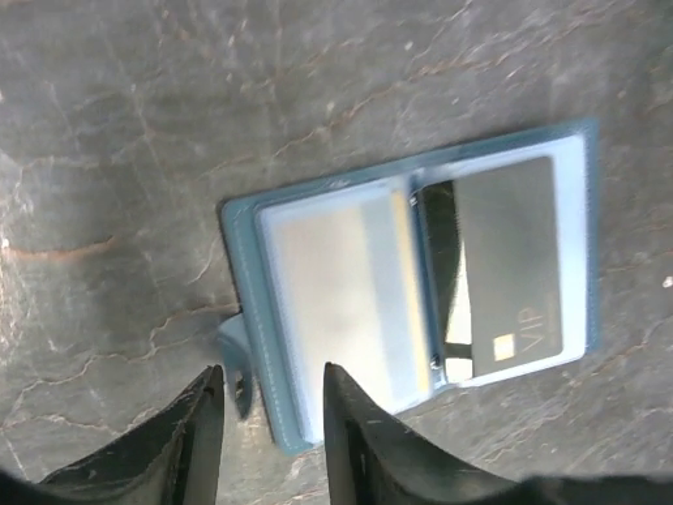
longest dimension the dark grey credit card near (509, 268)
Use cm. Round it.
about 9 centimetres
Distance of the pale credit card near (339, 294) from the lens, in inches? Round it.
about 8 inches
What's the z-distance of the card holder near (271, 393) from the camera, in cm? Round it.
about 20 centimetres
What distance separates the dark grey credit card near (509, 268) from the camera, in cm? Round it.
about 22 centimetres
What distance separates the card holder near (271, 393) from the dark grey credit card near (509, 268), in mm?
about 114 millimetres
